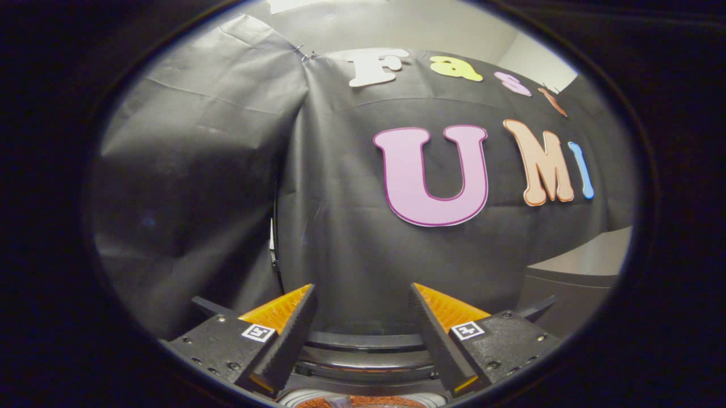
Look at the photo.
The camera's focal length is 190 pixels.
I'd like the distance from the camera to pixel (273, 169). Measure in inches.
approximately 14.6 inches

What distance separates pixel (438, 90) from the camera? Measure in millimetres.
approximately 421 millimetres

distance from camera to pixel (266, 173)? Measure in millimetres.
approximately 354 millimetres

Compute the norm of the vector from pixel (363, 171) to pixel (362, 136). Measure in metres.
approximately 0.116 metres

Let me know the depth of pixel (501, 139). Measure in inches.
approximately 14.5 inches

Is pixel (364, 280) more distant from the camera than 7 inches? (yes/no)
yes

